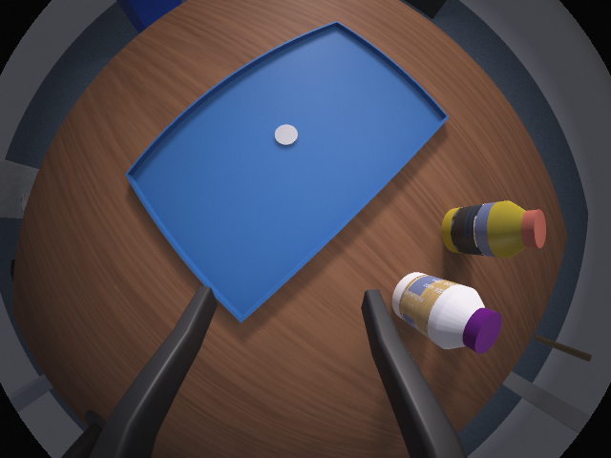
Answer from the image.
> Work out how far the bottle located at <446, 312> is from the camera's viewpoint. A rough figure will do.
Its depth is about 5in.
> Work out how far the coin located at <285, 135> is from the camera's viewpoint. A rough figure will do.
Its depth is about 7in.
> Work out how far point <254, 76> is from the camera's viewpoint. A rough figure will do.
Its depth is about 7in.
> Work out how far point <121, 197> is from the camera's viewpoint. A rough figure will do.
Its depth is about 7in.
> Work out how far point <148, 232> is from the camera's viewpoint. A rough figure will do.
Its depth is about 7in.
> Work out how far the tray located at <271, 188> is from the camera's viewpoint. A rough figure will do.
Its depth is about 7in.
